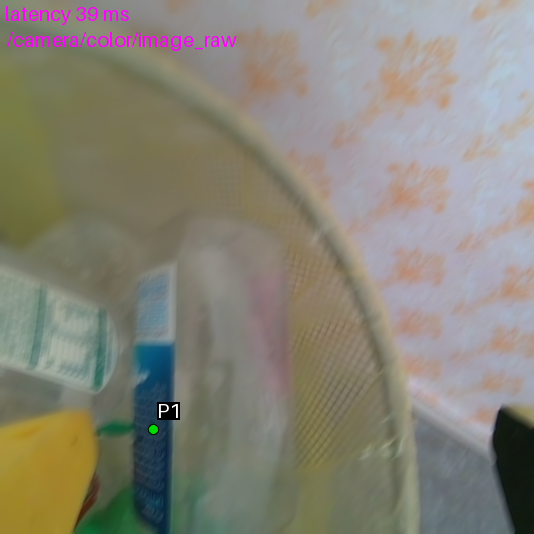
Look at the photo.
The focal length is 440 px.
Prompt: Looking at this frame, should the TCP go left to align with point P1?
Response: Yep

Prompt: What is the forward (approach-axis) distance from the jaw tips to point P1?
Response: 4.3cm

